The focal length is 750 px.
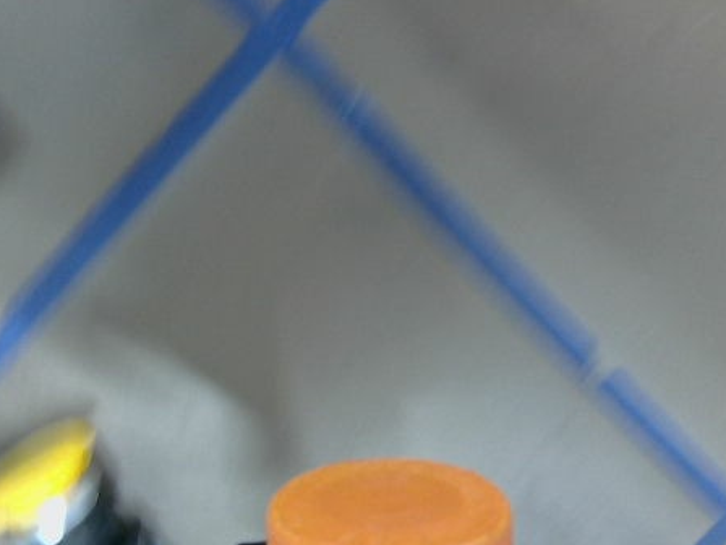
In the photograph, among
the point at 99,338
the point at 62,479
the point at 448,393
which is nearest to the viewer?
the point at 62,479

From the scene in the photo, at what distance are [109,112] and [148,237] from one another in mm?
39

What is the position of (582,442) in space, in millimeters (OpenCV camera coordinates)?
(78, 61, 269)

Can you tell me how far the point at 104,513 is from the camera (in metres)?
0.224

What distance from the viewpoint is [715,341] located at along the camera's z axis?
27.2 cm

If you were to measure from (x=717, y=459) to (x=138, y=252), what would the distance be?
21.9 centimetres

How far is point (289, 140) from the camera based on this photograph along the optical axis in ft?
0.784

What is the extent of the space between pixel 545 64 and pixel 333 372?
12.1 centimetres

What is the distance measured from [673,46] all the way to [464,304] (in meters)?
0.106

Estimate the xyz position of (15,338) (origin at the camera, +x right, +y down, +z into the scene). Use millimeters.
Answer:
(-110, 21, 232)

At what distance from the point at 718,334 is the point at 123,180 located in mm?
210

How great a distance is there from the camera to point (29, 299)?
0.759 ft

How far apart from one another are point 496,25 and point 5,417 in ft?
0.657

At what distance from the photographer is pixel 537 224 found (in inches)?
10.06

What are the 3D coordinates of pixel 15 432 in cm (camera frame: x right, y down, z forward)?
(-11.2, 5.1, 23.6)

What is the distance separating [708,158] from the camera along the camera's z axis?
25.8cm

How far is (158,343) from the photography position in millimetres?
240

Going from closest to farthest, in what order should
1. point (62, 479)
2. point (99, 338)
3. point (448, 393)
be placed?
point (62, 479)
point (99, 338)
point (448, 393)

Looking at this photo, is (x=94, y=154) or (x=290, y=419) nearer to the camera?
(x=94, y=154)

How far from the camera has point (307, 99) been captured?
0.238 metres

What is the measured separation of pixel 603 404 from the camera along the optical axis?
0.268 m

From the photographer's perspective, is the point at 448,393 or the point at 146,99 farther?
the point at 448,393
